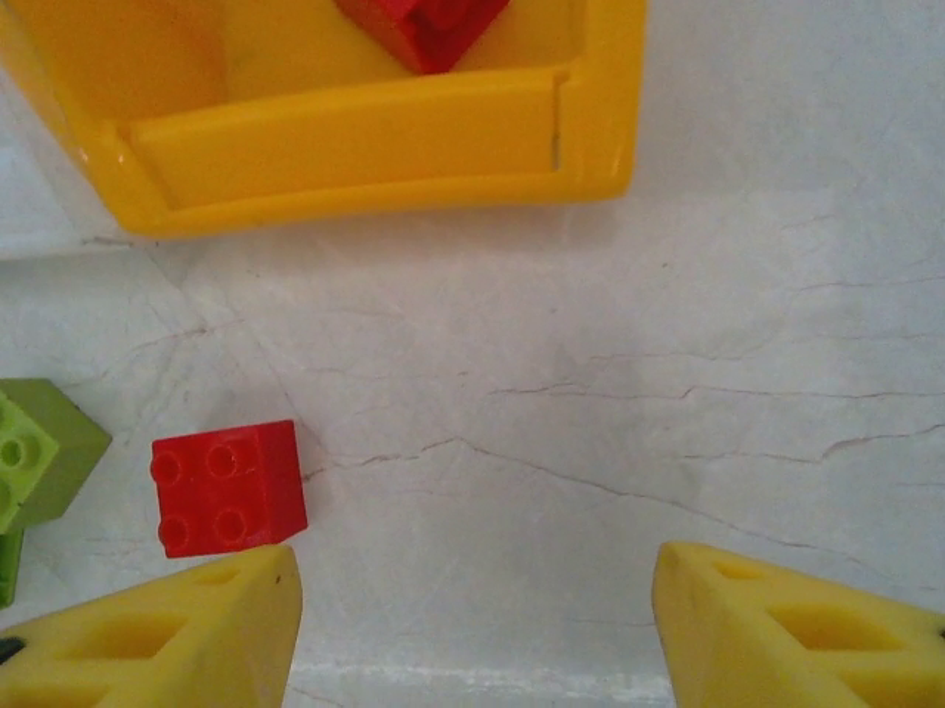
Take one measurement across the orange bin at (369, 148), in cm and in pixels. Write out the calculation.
True size ≈ 11.9 cm
Edge pixels: (43, 118), (637, 118)
Size in the image = 637 - 43 = 594 px
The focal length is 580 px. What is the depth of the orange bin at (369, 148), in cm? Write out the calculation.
Depth = focal length × true size / size in the image = 580 × 11.9 / 594 = 11.6 cm
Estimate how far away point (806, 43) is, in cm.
14.2
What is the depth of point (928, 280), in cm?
13.5
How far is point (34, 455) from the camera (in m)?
0.158
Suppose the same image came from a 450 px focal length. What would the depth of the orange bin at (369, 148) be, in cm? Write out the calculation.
Depth = focal length × true size / size in the image = 450 × 11.9 / 594 = 9.0 cm
